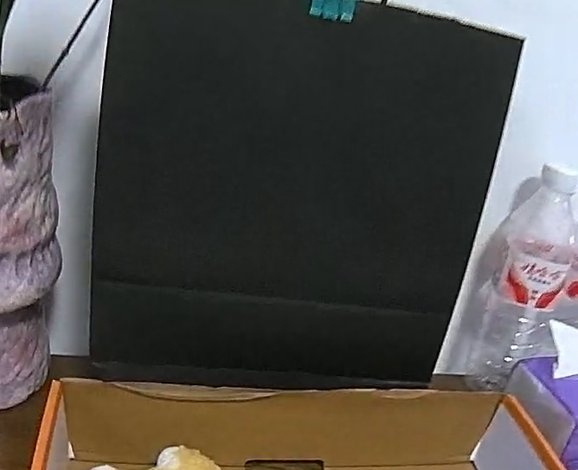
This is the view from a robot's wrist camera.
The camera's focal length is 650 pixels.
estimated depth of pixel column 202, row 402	41.5 cm
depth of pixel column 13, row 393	45.9 cm
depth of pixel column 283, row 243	41.6 cm
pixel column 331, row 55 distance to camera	37.8 cm
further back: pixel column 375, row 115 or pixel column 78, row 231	pixel column 78, row 231
